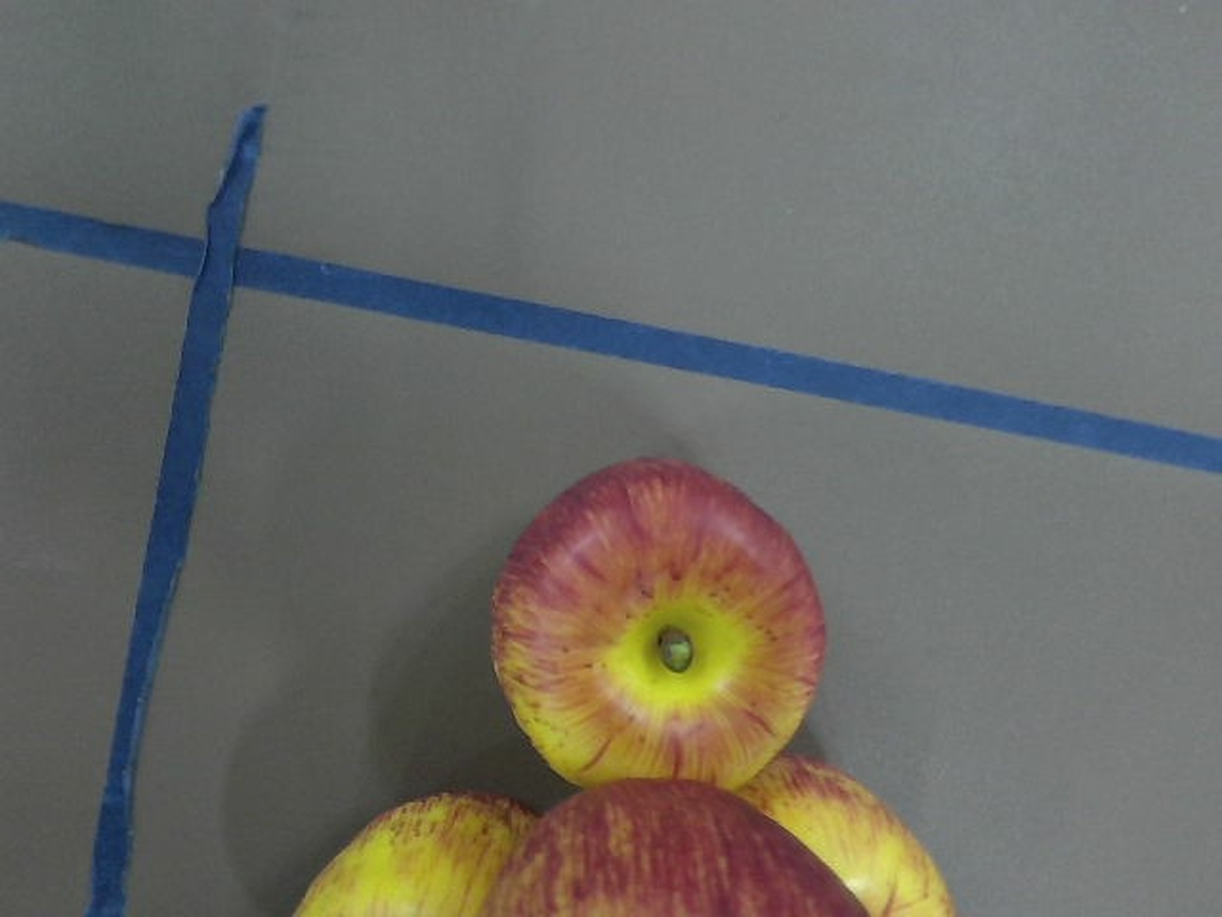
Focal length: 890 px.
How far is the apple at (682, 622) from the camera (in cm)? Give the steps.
Physical size ≈ 6.1 cm
Endpoints: (493, 622), (823, 622)
Size in the image = 823 - 493 = 330 px
Depth = focal length · physical size / size in the image = 890 · 6.1 / 330 = 16.5 cm
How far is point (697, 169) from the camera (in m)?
0.216
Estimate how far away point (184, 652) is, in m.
0.207
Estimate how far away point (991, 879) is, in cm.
22.9
